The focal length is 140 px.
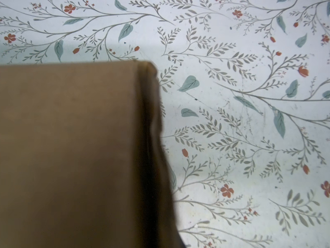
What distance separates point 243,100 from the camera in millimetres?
201

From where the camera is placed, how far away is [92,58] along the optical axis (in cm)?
18.2

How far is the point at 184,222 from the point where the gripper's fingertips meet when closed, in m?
0.092

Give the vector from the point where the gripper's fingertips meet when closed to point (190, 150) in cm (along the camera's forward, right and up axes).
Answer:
(8.3, 4.1, 1.8)

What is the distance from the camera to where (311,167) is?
0.195 m

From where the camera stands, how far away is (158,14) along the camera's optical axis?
210 millimetres

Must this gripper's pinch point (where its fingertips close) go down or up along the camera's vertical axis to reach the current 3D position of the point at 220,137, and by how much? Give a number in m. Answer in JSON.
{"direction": "up", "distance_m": 0.032}

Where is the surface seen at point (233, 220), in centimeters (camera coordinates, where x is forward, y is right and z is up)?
(17.0, 7.8, -10.3)

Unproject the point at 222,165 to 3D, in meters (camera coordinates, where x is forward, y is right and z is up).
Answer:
(0.180, 0.070, -0.047)

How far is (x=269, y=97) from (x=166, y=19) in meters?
0.182

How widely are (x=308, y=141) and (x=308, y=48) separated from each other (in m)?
0.137

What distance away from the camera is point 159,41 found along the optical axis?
20.1 cm

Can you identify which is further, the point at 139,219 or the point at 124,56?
the point at 124,56

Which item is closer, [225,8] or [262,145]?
[262,145]

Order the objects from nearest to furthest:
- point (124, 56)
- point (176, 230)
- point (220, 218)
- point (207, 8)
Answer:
point (176, 230) < point (220, 218) < point (124, 56) < point (207, 8)

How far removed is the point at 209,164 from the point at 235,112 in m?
0.075

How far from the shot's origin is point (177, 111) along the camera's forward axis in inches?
7.27

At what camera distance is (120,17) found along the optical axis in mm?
200

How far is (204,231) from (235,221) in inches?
1.49

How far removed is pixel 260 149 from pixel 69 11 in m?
0.323

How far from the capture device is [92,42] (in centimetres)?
18.6

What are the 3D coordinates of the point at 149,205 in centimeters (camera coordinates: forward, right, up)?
(15.5, -1.8, -8.4)

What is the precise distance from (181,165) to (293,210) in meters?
0.141

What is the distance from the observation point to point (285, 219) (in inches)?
7.03

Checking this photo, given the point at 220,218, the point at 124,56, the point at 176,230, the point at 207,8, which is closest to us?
the point at 176,230

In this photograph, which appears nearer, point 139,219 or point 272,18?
point 139,219

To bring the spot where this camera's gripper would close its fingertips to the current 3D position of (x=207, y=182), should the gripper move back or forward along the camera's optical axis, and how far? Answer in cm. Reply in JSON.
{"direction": "forward", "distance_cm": 7.9}
